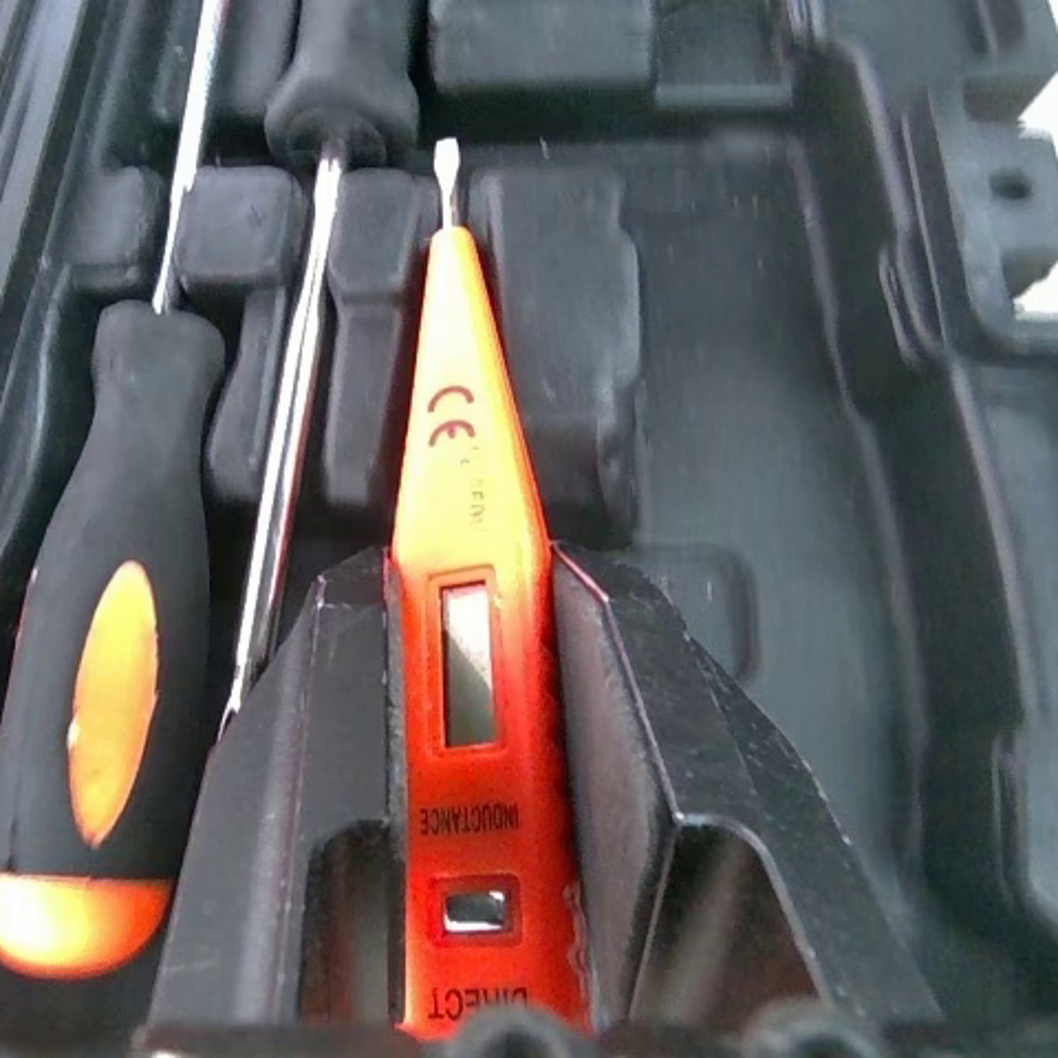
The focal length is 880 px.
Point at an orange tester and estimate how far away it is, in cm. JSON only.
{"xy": [494, 920], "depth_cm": 8.1}
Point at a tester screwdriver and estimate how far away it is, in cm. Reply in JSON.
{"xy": [102, 743], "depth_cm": 10.1}
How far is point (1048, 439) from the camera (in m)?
0.097
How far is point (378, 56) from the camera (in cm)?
13.5
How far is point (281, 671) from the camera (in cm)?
7.8
